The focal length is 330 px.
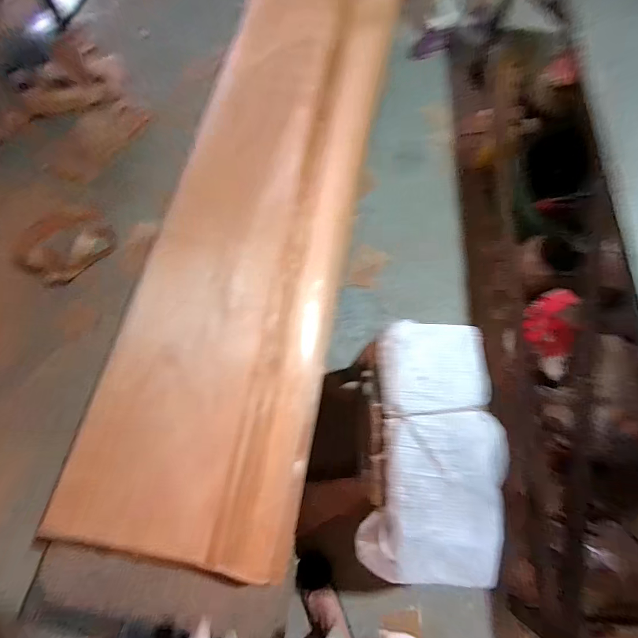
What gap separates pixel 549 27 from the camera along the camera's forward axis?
1158 millimetres

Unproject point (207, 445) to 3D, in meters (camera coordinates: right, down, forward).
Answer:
(-0.258, 0.292, 0.766)

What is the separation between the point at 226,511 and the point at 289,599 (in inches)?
12.06

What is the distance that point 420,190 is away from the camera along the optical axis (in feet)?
4.136

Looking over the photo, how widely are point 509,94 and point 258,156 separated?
1.085 metres

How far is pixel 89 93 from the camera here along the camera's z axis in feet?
4.775

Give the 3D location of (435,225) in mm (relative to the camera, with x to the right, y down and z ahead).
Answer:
(425, -340, 1212)

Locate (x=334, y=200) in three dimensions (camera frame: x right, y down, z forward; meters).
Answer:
(0.047, -0.350, 0.980)

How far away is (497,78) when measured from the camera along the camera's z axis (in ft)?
4.435

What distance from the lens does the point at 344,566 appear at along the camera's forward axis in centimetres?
96.8

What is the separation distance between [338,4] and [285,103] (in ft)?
1.344

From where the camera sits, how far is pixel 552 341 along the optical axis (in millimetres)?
957

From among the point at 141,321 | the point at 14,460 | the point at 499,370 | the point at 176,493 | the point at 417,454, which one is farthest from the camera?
the point at 14,460

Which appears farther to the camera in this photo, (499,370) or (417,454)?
(499,370)

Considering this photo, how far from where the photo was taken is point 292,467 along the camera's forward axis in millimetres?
762

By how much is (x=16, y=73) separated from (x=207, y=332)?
1765 millimetres

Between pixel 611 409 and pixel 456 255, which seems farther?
pixel 456 255

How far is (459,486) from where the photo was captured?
0.573 m

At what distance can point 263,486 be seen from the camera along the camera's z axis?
0.730 meters

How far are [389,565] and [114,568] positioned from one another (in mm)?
703

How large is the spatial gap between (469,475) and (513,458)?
564mm

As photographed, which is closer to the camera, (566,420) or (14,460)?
(566,420)

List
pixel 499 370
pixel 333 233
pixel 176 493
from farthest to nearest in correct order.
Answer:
pixel 499 370 > pixel 333 233 > pixel 176 493
